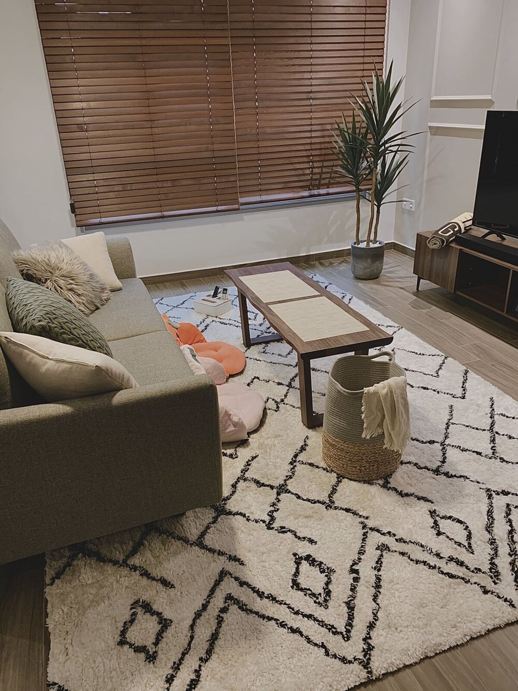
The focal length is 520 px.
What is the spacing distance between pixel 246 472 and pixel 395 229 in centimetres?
345

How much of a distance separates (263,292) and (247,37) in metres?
2.27

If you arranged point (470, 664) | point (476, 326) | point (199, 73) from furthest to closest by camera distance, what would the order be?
point (199, 73), point (476, 326), point (470, 664)

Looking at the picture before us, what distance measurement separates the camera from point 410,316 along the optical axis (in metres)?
3.46

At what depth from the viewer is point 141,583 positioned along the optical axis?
1.59 m

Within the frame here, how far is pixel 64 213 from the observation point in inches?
154

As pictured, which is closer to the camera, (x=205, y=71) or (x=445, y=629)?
(x=445, y=629)

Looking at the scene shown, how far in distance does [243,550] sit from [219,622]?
0.26 m

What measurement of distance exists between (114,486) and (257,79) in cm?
350

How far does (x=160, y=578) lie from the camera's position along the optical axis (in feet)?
5.27

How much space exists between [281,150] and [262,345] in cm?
195

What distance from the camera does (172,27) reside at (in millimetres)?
3686

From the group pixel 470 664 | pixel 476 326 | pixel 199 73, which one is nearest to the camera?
pixel 470 664

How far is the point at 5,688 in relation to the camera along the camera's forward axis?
1.34 m

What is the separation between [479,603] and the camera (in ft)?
4.86

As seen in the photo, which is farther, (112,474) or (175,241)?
(175,241)

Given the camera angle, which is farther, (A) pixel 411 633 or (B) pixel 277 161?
(B) pixel 277 161

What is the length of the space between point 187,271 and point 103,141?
1165 millimetres

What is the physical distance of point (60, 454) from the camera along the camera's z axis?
1403 mm

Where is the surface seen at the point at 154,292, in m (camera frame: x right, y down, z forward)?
(-0.82, -0.42, 4.13)

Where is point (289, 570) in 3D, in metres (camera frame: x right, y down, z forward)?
(0.10, 0.70, 1.62)

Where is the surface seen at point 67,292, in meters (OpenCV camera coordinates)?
(-0.94, -0.26, 2.55)

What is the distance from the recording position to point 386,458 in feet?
6.34
